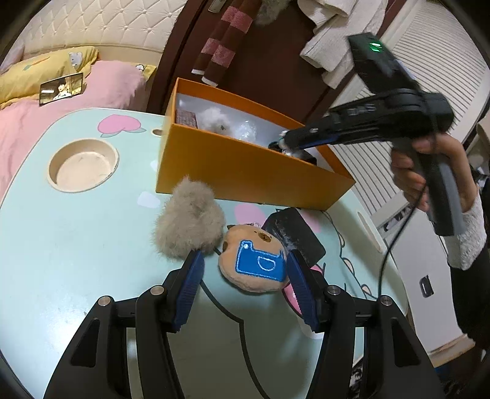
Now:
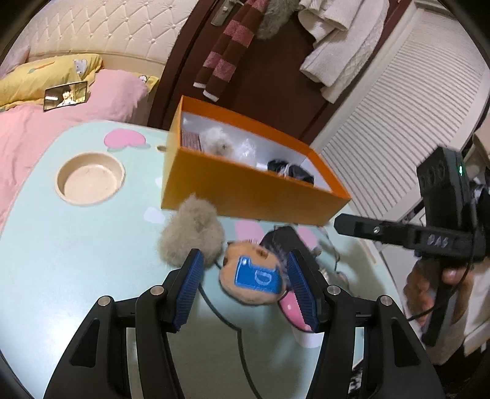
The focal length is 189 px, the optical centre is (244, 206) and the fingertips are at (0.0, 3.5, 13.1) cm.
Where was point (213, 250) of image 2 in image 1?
[213, 237]
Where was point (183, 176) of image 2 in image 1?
[178, 156]
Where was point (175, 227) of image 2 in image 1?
[171, 216]
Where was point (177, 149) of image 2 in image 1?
[171, 126]
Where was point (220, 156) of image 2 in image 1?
[218, 134]
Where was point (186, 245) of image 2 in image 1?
[185, 235]
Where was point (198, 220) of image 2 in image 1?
[195, 205]
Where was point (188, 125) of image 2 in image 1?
[184, 106]
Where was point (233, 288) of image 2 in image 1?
[234, 275]
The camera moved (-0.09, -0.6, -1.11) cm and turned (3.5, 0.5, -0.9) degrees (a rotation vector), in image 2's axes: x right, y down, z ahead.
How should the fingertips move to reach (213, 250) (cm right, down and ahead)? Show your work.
In image 1: (213, 237)
Lens distortion: small
Corrected for the turn = (213, 237) rotated by (-3.5, -0.5, 0.9) degrees = (210, 249)
Parallax in x = 210 - 213 = -3 px, too small to triangulate
Depth ~ 13.9 cm
Right of the camera = (x - centre x) * depth / focal length = (213 - 244) * 13.9 / 189 = -2.3 cm
Down from the camera = (y - centre y) * depth / focal length = (250 - 206) * 13.9 / 189 = 3.2 cm
From the fingertips = (right, down, depth) - fingertips = (-2.3, 3.2, 13.9) - (0.0, 3.5, 13.1) = (-2.3, -0.3, 0.8) cm
Between the fingers? maybe
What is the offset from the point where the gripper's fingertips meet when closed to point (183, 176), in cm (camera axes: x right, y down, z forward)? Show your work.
In image 1: (178, 156)
Lens distortion: small
Corrected for the turn = (178, 156) rotated by (-3.5, -0.5, 0.9) degrees = (178, 167)
Parallax in y = 167 - 176 = -9 px, too small to triangulate
Depth ~ 14.3 cm
Right of the camera ~ -4.8 cm
Down from the camera ~ -2.4 cm
From the fingertips = (right, down, depth) - fingertips = (-4.8, -2.4, 14.3) - (0.0, 3.5, 13.1) = (-4.8, -5.9, 1.2) cm
Between the fingers? no
